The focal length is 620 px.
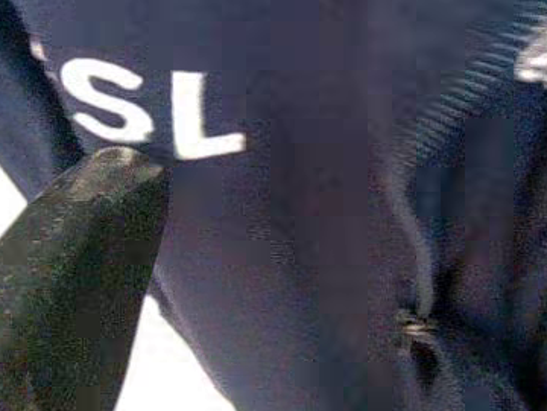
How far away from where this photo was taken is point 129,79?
0.318ft

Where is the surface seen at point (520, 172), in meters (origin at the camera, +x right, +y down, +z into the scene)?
(0.042, -0.006, 0.102)

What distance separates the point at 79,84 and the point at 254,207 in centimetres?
3.7

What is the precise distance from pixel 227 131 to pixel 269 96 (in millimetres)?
10

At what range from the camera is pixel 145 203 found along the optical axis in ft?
0.292

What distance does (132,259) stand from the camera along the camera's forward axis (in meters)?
0.087

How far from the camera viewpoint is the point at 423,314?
13.1 cm

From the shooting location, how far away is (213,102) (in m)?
0.099

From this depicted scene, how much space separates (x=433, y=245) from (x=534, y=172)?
2.4cm

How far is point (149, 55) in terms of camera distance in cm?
9.3

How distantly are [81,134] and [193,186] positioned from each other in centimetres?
2.3

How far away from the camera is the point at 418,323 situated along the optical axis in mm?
136

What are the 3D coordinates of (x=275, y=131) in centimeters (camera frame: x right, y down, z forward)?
(0.0, -1.2, 10.2)

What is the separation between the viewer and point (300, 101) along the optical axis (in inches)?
3.80

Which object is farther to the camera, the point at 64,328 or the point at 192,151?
the point at 192,151

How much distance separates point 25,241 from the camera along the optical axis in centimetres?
7.1

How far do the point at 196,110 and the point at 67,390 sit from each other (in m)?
0.047

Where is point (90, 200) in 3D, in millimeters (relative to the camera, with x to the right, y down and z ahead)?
(-22, -1, 78)

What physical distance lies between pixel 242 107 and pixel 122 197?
27mm

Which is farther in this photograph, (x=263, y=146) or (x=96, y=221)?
(x=263, y=146)
